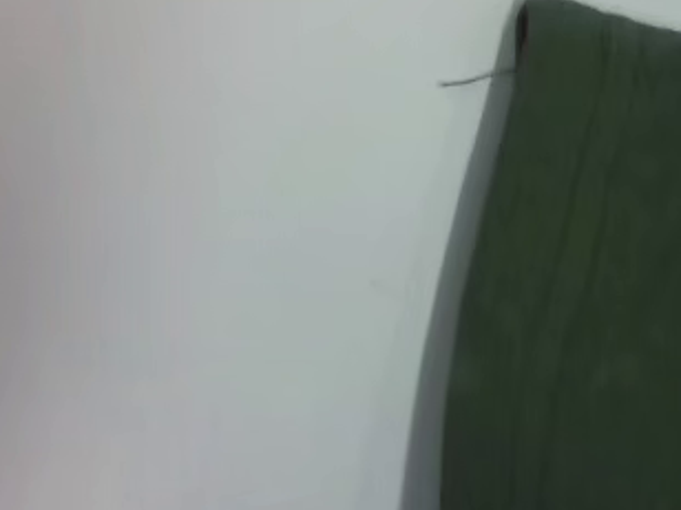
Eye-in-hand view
Q1. What is the depth value of the spot at (642, 471) in millimetres? A rough figure will do.
A1. Approx. 205mm.

Q2. What's the z-distance of the spot at (197, 285) from the camera in millimetres? A rough figure will do.
A2. Approx. 189mm.

Q3. depth from camera for the spot at (465, 425)
I need it in millimetres. A rough figure will do.
A3. Approx. 198mm.

Q4. How far away from the viewer does the spot at (306, 321) sit in millimetres? A rough figure will do.
A4. Approx. 194mm.

Q5. How far into the scene is the spot at (520, 202), counting from the camera in millimetres? A rough figure will do.
A5. Approx. 207mm.

